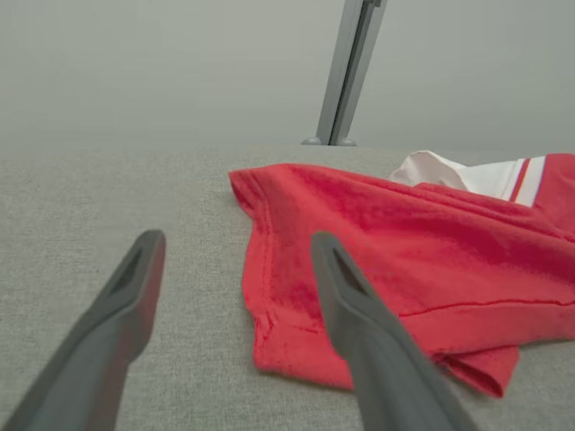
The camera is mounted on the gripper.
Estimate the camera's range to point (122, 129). 64cm
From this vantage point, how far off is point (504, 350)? 20cm
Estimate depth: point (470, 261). 23cm
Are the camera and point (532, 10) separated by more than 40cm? Yes
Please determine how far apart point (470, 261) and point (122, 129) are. 60cm
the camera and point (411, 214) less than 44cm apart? Yes
